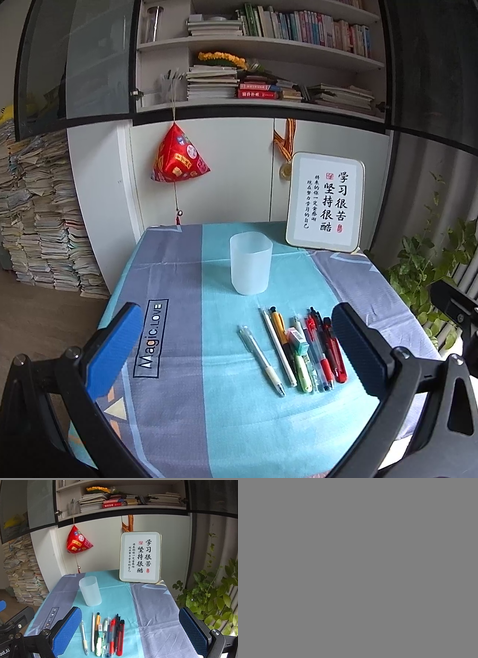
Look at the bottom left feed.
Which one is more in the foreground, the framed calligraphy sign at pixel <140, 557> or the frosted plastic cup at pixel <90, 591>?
The frosted plastic cup is the nearer one.
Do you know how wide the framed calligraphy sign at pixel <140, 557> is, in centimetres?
The framed calligraphy sign at pixel <140, 557>: about 19.4 cm.
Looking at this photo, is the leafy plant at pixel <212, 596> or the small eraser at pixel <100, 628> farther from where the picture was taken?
Farther: the leafy plant
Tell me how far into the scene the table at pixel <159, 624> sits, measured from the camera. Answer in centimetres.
32.4 cm or so.
